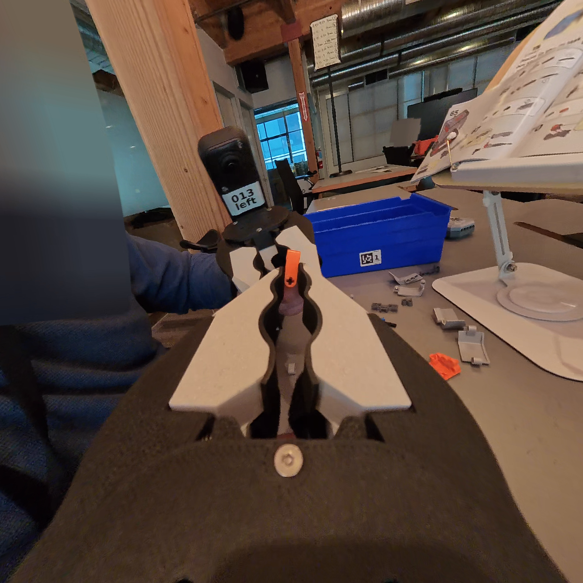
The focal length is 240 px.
Looking through the camera, the small orange plastic connector at (x=292, y=263) is about 13.9 centimetres away.
The blue plastic bin at (x=378, y=233) has a depth from the camera of 45.2 centimetres.
Between the point at (x=174, y=60) and the point at (x=378, y=40), the object deeper in the scene is the point at (x=378, y=40).
The estimated depth of the point at (x=524, y=343) from the camera is 26.4 centimetres.
The camera sees the point at (x=102, y=369) at a depth of 25.3 centimetres.
